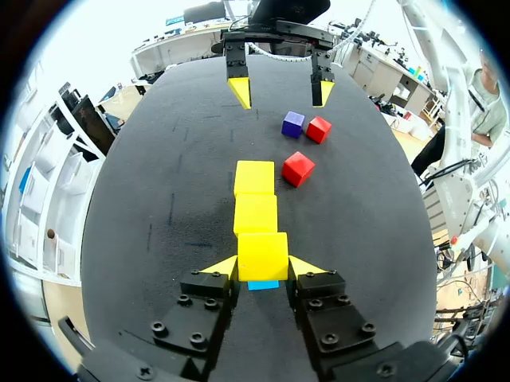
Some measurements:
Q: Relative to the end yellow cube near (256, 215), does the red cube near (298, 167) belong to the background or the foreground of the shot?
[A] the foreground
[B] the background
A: [B] the background
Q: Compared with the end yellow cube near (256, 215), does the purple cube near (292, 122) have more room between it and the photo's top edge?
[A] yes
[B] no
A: [B] no
